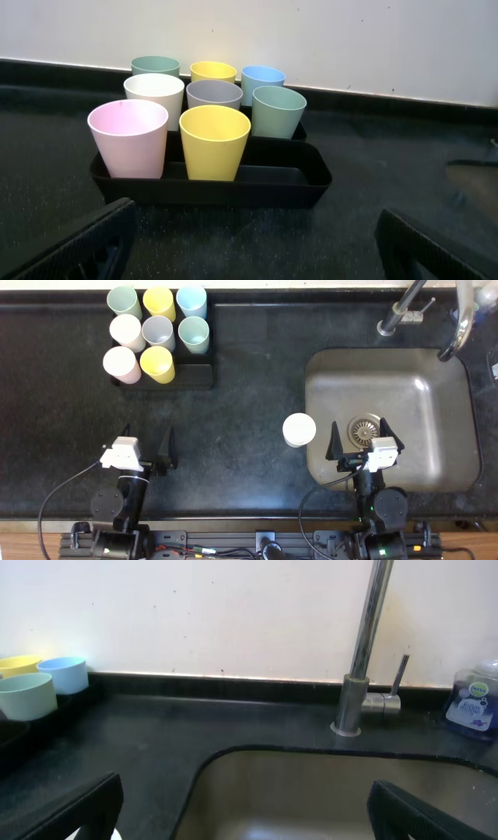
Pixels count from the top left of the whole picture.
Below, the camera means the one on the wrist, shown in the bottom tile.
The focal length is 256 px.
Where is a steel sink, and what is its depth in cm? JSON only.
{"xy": [312, 786], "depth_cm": 31.6}
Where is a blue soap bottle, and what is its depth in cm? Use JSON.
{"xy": [473, 700], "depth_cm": 38.7}
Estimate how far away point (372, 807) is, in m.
0.094
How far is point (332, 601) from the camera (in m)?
0.428
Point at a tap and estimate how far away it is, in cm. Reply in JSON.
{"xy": [365, 646], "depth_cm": 35.2}
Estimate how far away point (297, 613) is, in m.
0.442
